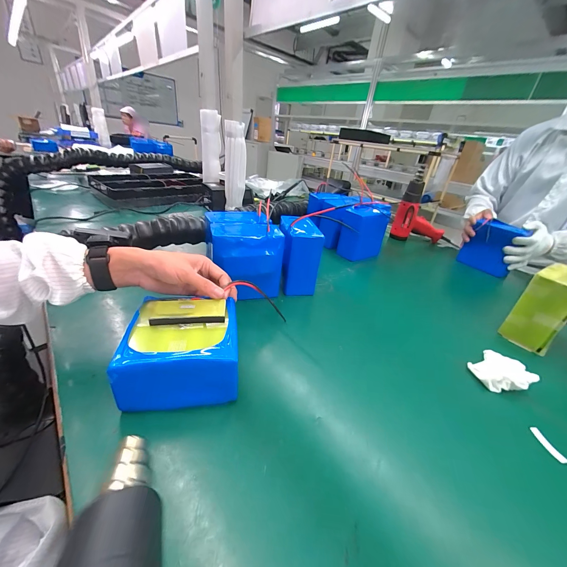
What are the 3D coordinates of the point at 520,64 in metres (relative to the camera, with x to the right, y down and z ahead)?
(1.717, -1.588, 1.852)

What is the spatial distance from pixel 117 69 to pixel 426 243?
7.632ft

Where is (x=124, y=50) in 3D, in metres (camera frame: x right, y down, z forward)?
(-1.003, -1.472, 1.617)

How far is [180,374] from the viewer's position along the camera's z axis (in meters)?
0.298

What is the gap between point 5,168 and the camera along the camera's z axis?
1051mm

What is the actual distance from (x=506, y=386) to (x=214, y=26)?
131.7cm

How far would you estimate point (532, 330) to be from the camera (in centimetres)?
49.7

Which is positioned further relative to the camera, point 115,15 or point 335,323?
point 115,15

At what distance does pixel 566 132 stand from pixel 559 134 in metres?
0.018

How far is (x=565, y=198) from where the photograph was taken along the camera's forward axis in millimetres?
808

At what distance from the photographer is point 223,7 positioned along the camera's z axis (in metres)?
0.839

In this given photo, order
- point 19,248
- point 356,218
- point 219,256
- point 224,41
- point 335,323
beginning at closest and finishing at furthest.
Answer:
1. point 19,248
2. point 219,256
3. point 335,323
4. point 356,218
5. point 224,41

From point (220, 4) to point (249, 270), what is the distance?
38.06 inches

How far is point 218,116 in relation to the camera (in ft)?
3.325

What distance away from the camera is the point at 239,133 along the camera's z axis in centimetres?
87.5

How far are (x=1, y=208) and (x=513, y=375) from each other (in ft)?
5.643

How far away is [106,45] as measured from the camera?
1759mm

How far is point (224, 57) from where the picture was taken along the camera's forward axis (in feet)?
3.045

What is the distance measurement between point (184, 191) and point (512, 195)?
1.274 m

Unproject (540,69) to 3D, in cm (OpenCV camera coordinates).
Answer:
(174.0, -144.7, 172.8)

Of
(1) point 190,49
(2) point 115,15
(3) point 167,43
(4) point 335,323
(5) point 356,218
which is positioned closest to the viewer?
(4) point 335,323

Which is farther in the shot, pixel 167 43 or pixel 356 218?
pixel 167 43

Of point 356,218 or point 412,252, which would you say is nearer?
point 356,218
